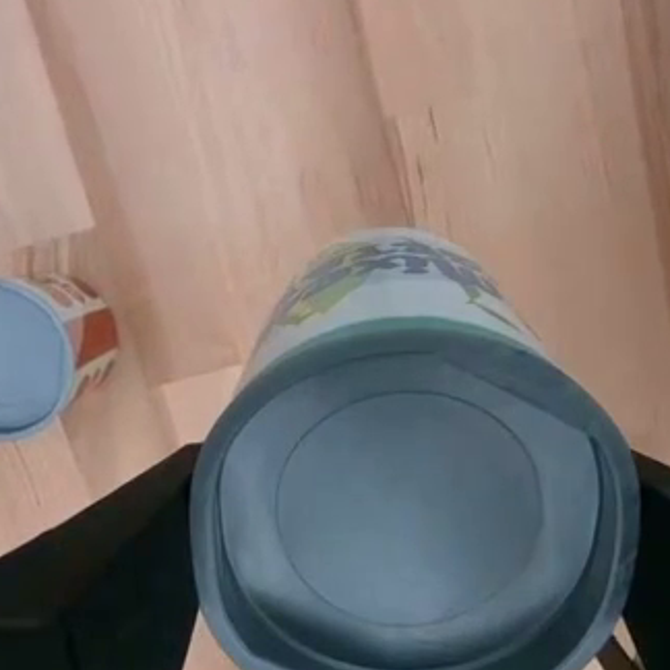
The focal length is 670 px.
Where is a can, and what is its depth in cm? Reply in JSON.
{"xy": [400, 526], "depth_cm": 10.0}
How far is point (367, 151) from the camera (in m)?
0.30
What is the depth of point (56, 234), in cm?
30.6
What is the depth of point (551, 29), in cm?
29.5
